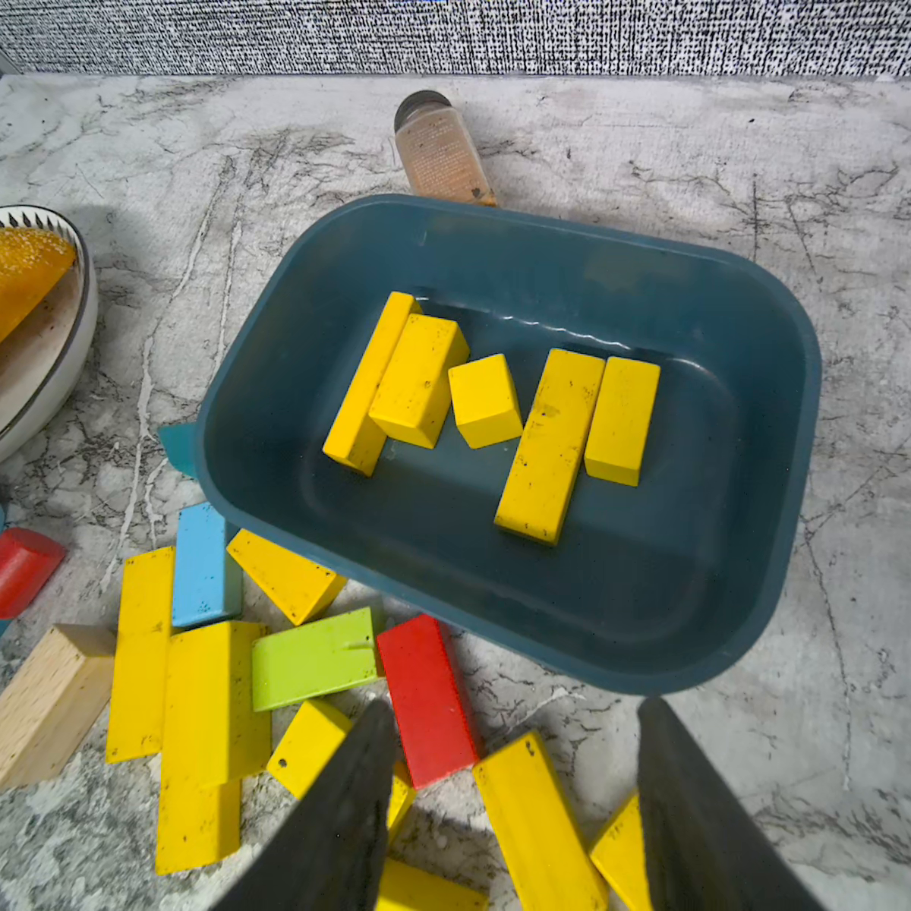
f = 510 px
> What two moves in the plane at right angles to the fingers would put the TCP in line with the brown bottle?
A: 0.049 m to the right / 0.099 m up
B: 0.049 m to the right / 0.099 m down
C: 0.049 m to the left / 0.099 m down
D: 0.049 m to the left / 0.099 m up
D
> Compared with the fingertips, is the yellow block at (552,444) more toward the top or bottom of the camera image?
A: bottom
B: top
B
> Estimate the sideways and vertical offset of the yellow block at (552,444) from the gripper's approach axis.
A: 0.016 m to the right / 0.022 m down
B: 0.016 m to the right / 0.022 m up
A
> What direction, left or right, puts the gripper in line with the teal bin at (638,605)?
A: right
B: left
A
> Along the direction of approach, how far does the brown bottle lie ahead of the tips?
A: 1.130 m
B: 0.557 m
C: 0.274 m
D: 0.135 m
C
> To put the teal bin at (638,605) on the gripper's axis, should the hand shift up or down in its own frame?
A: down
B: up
A
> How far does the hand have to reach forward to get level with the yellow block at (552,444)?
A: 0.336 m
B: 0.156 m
B
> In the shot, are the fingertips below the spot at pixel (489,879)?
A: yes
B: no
B
